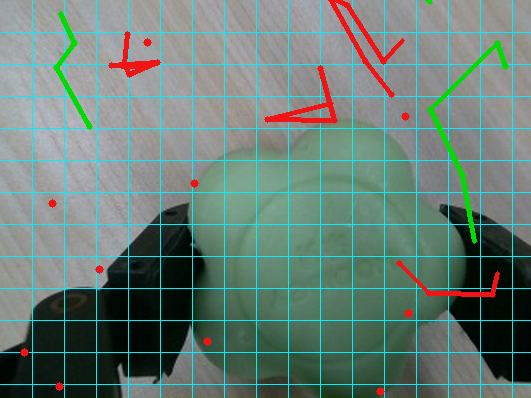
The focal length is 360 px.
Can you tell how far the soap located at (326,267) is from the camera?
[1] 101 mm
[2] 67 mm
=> [2] 67 mm
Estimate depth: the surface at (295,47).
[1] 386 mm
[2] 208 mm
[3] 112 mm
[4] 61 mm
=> [3] 112 mm
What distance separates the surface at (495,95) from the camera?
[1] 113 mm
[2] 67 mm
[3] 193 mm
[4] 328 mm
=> [1] 113 mm
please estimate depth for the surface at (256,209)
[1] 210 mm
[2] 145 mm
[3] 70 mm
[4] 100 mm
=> [3] 70 mm
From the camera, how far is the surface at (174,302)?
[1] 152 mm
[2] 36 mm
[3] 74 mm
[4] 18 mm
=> [3] 74 mm
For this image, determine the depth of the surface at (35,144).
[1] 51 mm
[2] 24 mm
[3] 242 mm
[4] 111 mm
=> [4] 111 mm
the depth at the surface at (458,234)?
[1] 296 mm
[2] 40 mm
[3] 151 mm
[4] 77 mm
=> [4] 77 mm
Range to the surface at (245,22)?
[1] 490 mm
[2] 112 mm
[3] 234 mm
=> [2] 112 mm
